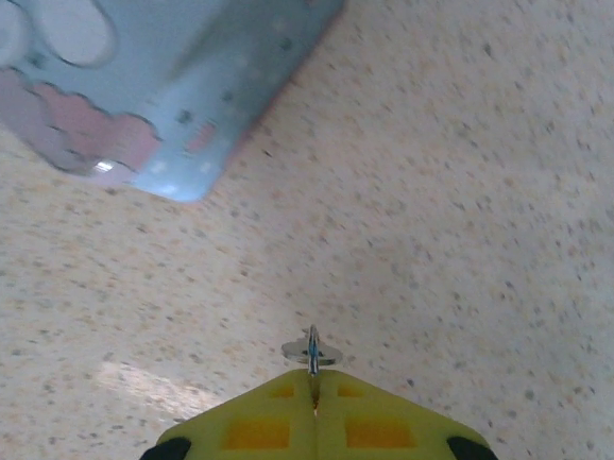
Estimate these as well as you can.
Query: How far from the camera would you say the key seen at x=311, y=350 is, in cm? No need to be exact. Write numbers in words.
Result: Nine centimetres
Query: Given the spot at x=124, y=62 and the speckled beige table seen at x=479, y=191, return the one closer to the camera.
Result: The spot at x=124, y=62
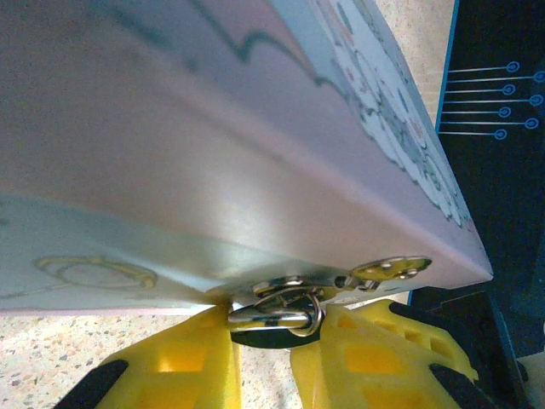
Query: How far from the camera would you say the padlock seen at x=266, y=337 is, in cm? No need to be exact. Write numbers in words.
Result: Nine centimetres
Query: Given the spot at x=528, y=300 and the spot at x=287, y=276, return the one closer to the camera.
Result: The spot at x=287, y=276
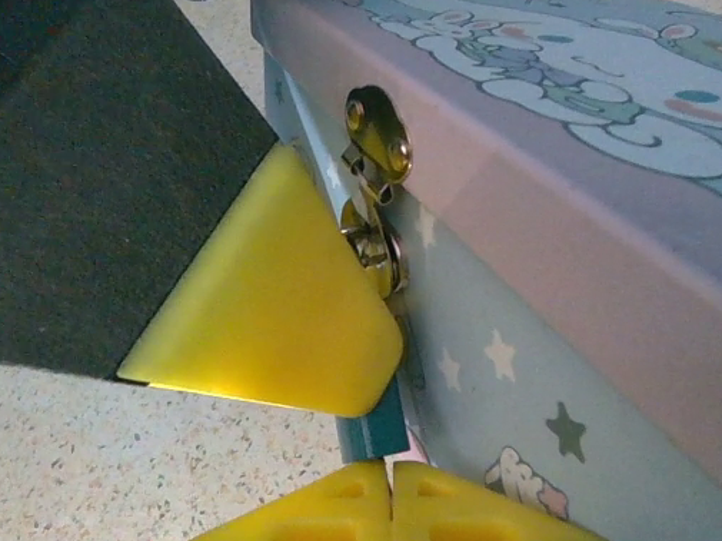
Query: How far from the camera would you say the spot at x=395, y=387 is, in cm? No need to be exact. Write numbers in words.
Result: Nine centimetres
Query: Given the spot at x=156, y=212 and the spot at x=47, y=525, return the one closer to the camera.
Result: The spot at x=156, y=212
